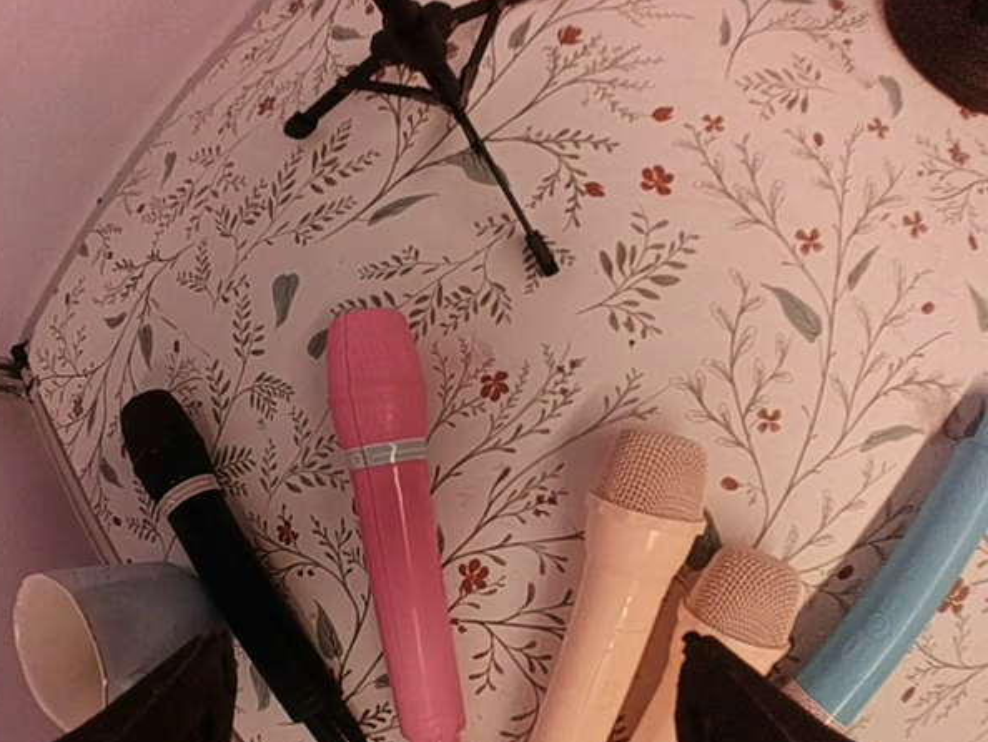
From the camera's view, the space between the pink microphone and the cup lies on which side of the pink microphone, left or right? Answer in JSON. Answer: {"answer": "left"}
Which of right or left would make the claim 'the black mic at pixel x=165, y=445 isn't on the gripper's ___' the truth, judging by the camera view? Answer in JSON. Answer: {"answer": "right"}
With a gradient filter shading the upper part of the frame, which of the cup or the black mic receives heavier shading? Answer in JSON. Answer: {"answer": "the black mic"}
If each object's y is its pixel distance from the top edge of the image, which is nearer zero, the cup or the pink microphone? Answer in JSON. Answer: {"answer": "the pink microphone"}
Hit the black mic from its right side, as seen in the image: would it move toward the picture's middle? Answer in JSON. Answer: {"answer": "no"}
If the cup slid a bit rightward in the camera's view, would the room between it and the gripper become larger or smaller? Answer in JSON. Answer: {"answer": "smaller"}
